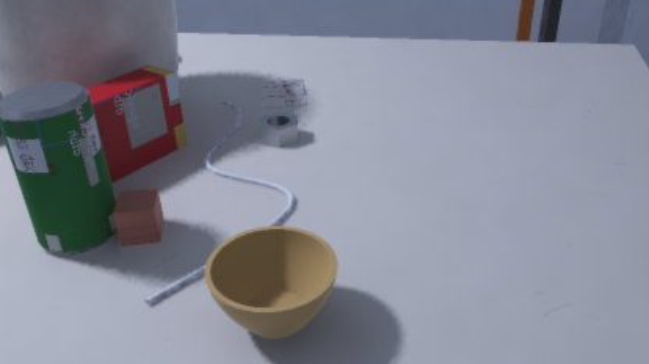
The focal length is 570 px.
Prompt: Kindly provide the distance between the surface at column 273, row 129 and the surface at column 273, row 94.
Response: 140 mm

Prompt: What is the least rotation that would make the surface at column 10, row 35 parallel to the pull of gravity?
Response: 2°

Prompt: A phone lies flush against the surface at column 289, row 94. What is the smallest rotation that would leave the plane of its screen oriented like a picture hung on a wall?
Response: 90°

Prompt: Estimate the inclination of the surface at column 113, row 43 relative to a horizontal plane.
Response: 87°

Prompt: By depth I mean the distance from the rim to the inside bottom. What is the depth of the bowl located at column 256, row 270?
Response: 38 mm

